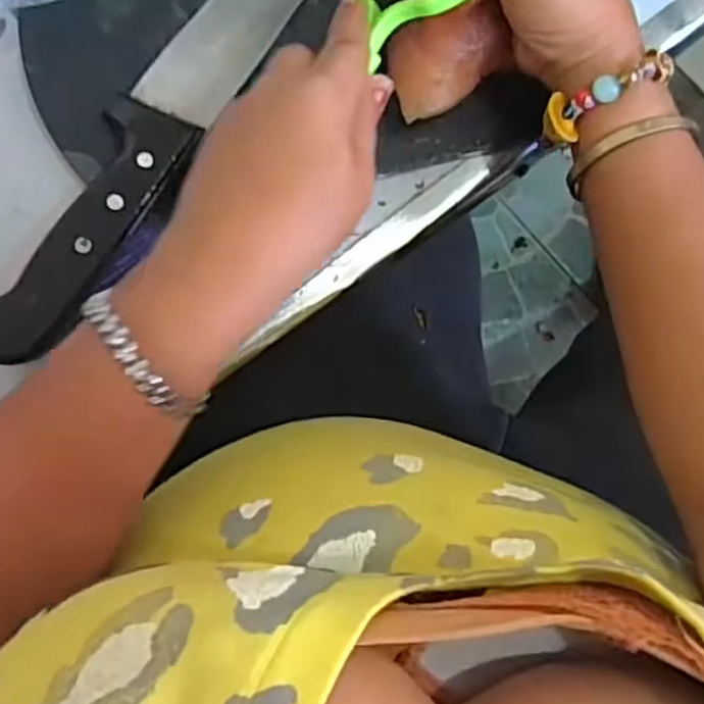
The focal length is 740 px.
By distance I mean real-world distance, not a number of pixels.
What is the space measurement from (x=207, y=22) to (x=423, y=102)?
120 millimetres

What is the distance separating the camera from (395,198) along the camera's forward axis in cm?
38.8

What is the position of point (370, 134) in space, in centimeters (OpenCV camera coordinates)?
(0.8, -9.4, 30.7)

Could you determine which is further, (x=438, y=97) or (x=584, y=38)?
(x=438, y=97)

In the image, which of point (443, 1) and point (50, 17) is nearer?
point (443, 1)

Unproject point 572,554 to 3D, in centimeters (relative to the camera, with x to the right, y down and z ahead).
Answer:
(8.4, 7.4, 29.0)

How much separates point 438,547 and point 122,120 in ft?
0.81

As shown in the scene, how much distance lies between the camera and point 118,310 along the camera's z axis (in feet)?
0.91

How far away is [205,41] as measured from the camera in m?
0.37

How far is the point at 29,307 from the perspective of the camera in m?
0.34

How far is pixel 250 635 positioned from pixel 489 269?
926 mm

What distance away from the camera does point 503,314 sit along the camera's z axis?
1.07 meters

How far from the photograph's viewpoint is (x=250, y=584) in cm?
20.1

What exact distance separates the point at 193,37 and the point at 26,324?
6.53 inches

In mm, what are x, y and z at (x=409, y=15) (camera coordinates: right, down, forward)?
(26, -155, 323)

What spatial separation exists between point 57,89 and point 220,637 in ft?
0.98

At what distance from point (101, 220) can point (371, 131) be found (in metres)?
0.14

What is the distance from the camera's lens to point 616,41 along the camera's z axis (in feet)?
1.04

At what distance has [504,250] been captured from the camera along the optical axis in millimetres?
1074

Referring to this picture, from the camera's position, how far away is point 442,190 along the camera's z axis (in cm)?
39.3
